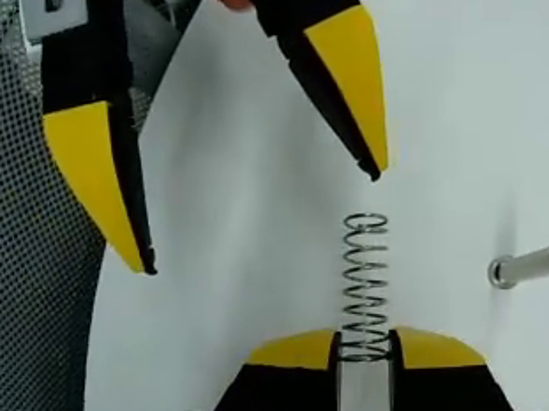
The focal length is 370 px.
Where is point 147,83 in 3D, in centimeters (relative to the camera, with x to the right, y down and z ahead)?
(-8.7, -7.7, 22.9)

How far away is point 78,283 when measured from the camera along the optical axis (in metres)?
0.208

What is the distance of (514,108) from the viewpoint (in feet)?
0.585

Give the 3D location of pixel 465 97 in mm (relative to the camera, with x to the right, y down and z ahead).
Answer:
(106, -60, 185)

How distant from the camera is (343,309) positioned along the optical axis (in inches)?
6.52

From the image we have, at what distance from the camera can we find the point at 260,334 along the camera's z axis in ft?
0.553

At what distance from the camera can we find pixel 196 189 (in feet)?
0.638

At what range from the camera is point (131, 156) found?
0.100 m

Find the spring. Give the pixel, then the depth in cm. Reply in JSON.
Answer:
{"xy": [368, 272], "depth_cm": 16.9}

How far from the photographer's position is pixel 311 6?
0.295 feet

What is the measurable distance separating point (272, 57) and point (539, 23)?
0.190m

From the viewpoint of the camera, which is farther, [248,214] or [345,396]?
[248,214]

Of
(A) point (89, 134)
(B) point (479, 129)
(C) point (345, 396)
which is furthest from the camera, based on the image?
(B) point (479, 129)

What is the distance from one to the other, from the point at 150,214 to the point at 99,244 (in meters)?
0.055

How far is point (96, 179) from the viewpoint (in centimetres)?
8.8

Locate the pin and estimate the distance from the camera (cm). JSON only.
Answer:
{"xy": [532, 265], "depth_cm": 12.0}

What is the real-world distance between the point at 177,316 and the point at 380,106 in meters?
0.138

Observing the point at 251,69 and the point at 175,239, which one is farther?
the point at 251,69

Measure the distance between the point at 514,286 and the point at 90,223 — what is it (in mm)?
239
